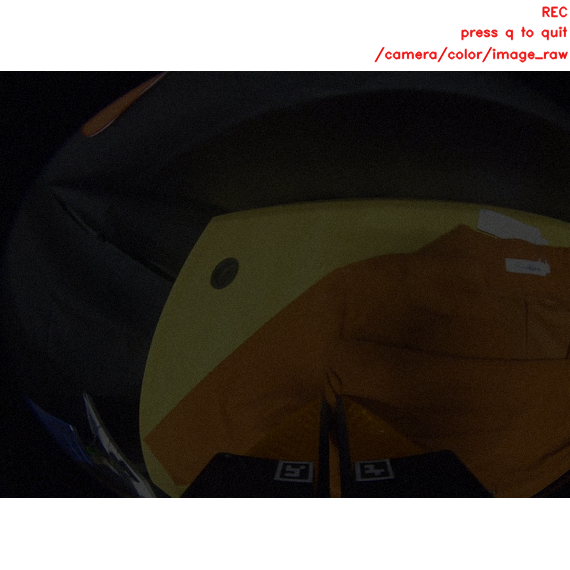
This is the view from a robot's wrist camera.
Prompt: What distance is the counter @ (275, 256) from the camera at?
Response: Roughly 30.0 centimeters.

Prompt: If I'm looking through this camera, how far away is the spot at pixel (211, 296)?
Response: The camera is 32.6 centimeters from the spot at pixel (211, 296).

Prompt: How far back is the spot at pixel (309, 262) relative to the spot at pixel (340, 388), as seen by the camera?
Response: Roughly 11.5 centimeters.

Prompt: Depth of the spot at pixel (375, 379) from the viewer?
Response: 14.6 centimeters, roughly.

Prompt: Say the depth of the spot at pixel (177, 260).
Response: The depth is 54.8 centimeters.

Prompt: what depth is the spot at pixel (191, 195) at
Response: 34.2 centimeters or so.

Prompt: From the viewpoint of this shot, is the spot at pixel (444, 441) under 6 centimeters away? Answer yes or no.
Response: No.

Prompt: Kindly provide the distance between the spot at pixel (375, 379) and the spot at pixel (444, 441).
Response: 8.2 centimeters or so.

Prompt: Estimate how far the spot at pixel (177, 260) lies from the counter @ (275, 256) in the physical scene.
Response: Around 37.1 centimeters, point to point.

